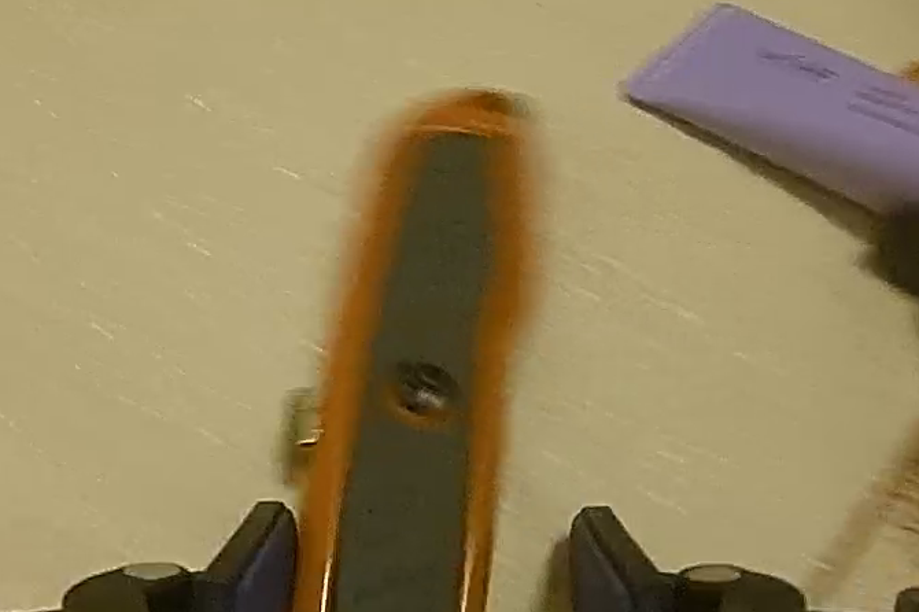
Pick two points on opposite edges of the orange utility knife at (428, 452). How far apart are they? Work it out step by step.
Real size ~ 2.8 cm
Edges: (315, 437), (498, 462)
Apparent size = sqrt((498 - 315)**2 + (462 - 437)**2) = 185 px
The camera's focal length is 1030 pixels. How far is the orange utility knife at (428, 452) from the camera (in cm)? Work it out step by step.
Depth = focal length * real size / apparent size = 1030 * 2.8 / 185 = 15.6 cm
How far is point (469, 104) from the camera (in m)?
0.213
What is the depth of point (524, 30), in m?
0.242
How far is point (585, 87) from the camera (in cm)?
23.1
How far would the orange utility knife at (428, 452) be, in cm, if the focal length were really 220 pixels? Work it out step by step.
Depth = focal length * real size / apparent size = 220 * 2.8 / 185 = 3.3 cm
